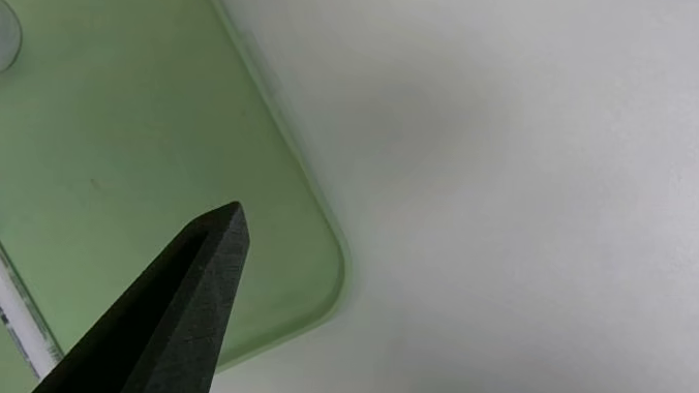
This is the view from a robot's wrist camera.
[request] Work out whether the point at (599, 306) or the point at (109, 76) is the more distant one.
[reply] The point at (109, 76).
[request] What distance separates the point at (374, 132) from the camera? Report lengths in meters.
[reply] 0.329 m.
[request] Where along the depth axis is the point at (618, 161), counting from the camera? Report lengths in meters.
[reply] 0.301 m.
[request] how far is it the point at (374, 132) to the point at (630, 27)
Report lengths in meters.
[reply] 0.127 m.
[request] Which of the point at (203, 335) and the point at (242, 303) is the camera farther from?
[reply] The point at (242, 303).
